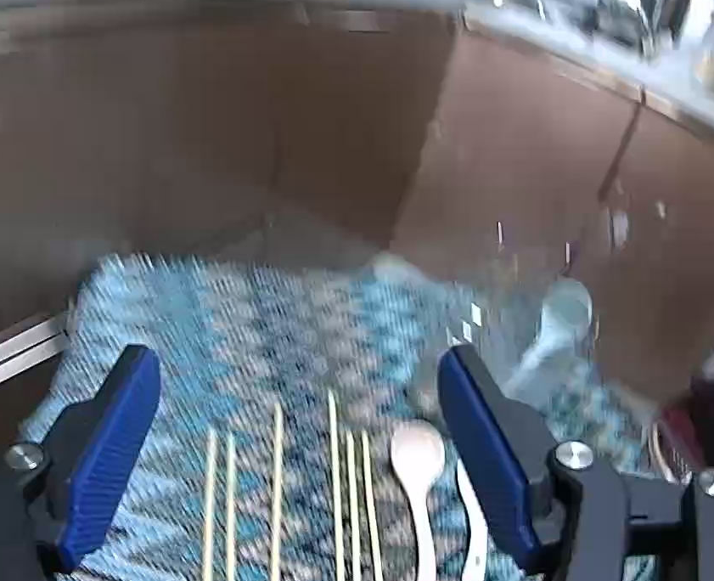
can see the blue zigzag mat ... Yes.
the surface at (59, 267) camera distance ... 464 mm.
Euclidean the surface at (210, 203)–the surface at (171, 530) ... 417 mm.
